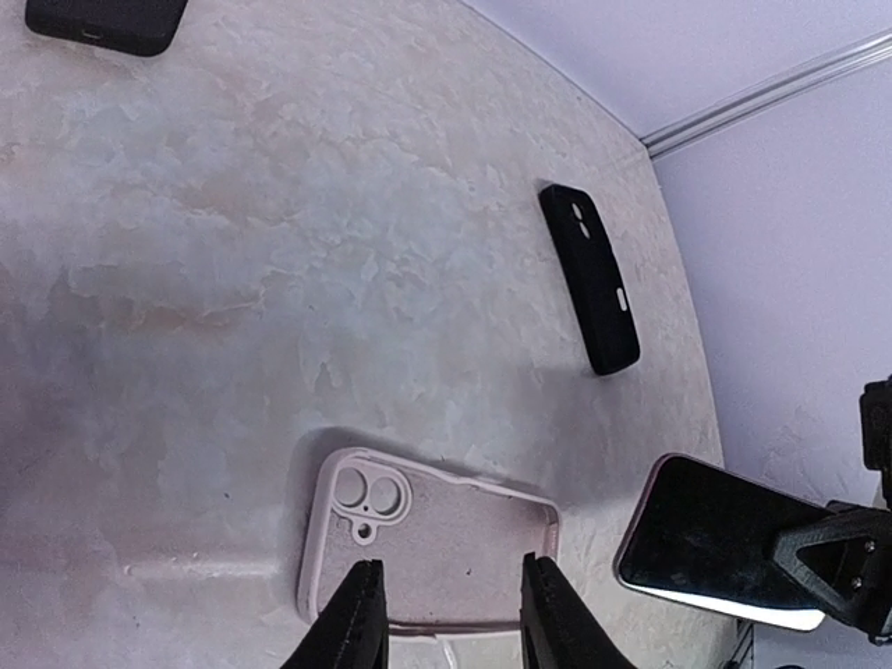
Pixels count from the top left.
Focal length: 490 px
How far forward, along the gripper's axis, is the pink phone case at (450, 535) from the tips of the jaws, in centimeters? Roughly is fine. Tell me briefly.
About 9 cm along the axis.

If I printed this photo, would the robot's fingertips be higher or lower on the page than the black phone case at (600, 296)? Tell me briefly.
The robot's fingertips are lower in the photo.

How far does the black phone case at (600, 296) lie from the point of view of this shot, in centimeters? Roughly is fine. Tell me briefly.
38 cm from the camera.

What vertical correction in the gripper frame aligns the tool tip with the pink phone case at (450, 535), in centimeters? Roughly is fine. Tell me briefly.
It's 9 cm down in the gripper's frame.

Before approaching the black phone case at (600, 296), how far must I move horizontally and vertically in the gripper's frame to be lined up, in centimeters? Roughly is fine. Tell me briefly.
Shift 12 cm right and 5 cm down.

